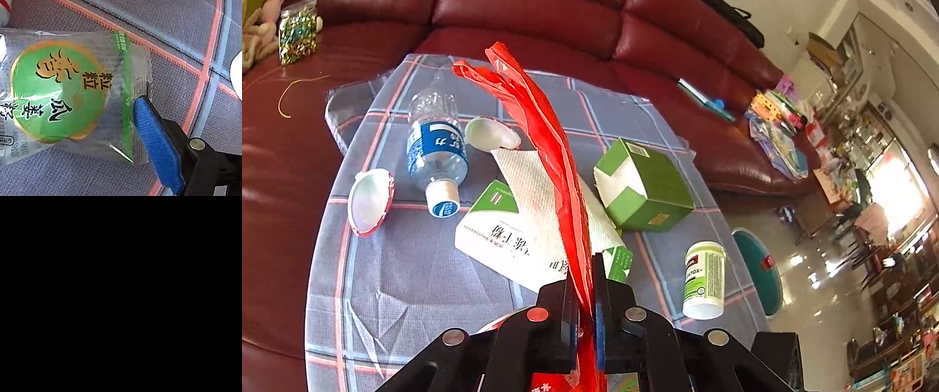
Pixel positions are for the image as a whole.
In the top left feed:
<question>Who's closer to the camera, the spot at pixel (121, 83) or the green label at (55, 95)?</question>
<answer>Closer: the green label at (55, 95)</answer>
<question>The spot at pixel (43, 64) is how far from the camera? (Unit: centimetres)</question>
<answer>Roughly 9 centimetres from the viewpoint.</answer>
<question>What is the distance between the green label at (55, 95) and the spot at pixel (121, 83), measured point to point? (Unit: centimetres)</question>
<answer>Straight line: 3 centimetres.</answer>
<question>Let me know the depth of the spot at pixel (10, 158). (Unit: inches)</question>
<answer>Roughly 4 inches from the viewpoint.</answer>
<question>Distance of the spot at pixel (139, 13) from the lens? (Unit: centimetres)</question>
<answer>That's 15 centimetres.</answer>
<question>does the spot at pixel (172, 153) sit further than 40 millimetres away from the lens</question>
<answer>Yes</answer>
